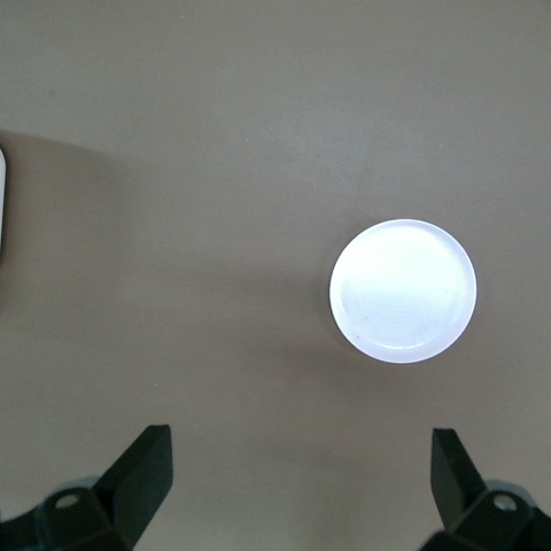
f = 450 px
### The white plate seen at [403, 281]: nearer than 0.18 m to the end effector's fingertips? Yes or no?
No.

